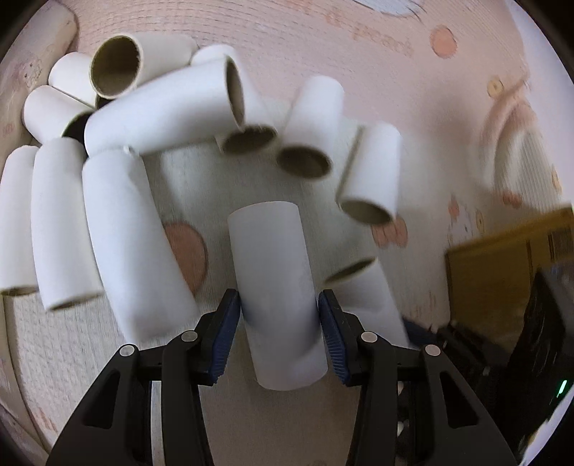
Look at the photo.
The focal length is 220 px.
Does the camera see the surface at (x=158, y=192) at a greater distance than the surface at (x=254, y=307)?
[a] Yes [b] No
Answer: a
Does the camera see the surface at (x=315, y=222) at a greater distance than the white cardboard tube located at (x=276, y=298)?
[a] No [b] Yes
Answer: b
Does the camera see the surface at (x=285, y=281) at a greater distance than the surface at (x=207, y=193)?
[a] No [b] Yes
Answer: a
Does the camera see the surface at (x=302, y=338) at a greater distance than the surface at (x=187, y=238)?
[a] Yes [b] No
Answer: b
